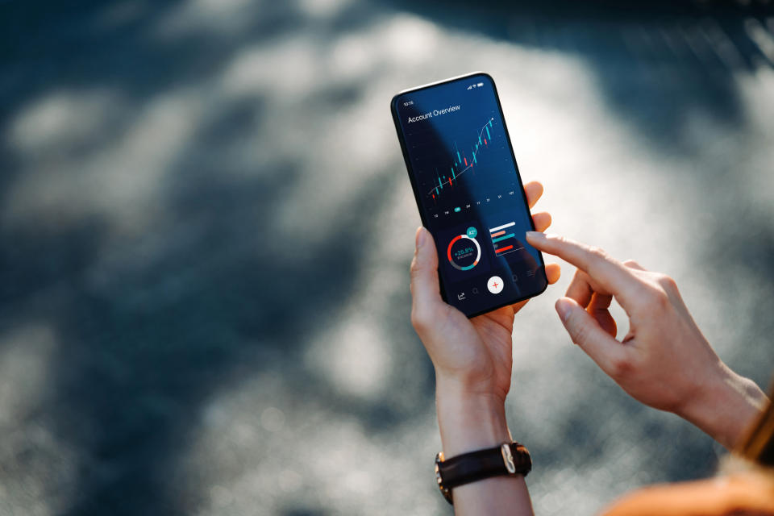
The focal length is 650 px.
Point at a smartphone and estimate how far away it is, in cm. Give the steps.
Location: (470, 191)
Endpoints: (436, 82), (501, 305)
Apparent size = √((501 - 436)² + (305 - 82)²) = 232 px
Physical size ≈ 16.3 cm
Distance from the camera = focal length · physical size / apparent size = 650 · 16.3 / 232 = 45.7 cm
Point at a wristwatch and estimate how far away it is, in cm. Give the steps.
Location: (480, 466)
Endpoints: (435, 476), (529, 455)
Apparent size = √((529 - 435)² + (476 - 455)²) = 96 px
Physical size ≈ 5.7 cm
Distance from the camera = focal length · physical size / apparent size = 650 · 5.7 / 96 = 38.6 cm
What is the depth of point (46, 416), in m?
0.626
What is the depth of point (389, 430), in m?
0.594
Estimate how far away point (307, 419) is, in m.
0.606
